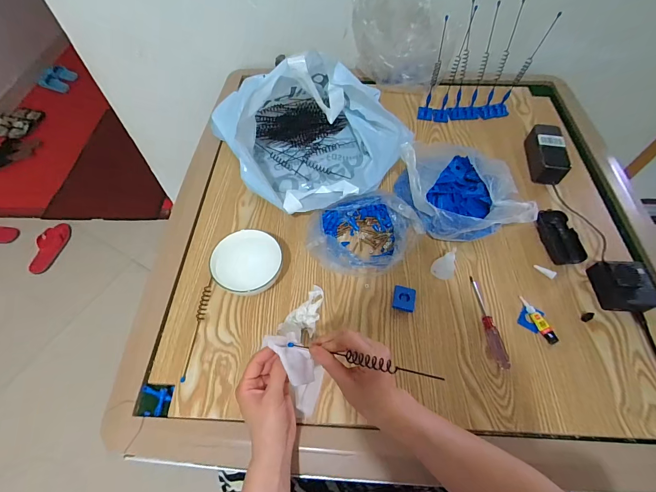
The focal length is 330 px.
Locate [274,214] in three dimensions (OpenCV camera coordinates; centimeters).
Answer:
(-10.6, -6.2, 64.3)

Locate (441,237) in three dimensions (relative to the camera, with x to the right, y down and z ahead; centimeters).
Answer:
(20.1, -1.6, 57.6)

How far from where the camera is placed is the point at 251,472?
0.36 metres

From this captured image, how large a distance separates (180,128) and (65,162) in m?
1.44

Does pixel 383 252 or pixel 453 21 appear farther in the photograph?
pixel 453 21

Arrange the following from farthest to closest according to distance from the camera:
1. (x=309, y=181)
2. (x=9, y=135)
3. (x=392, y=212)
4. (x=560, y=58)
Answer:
(x=9, y=135), (x=560, y=58), (x=309, y=181), (x=392, y=212)

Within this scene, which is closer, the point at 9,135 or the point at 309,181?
the point at 309,181

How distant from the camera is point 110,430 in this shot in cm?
46.0

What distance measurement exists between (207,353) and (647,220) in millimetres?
896

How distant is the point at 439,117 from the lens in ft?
2.56

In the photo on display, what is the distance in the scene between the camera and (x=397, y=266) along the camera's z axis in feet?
1.89

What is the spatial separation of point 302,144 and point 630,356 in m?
0.69

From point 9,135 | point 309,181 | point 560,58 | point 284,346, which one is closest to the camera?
point 284,346

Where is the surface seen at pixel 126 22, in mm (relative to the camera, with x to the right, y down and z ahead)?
(-630, -700, 1019)

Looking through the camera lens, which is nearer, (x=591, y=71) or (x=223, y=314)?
(x=223, y=314)

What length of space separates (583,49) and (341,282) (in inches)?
53.06

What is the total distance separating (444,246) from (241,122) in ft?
1.39

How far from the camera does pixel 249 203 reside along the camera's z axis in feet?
2.16

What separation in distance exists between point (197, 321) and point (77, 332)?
3.684 feet

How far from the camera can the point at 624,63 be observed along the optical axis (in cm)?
106.9

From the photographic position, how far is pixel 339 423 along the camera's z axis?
459mm

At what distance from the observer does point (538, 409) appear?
0.46 metres

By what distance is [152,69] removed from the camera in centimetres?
112.2
